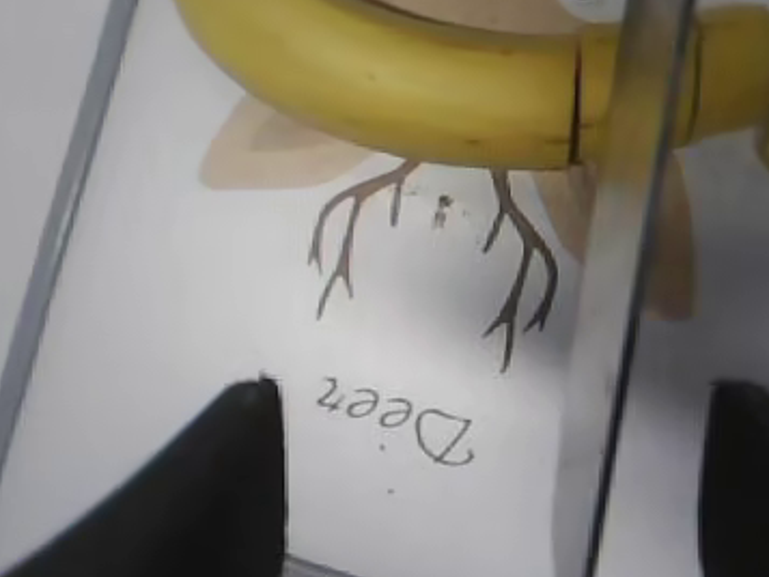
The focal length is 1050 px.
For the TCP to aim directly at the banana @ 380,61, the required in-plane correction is 2.5 cm left and 1.2 cm up.
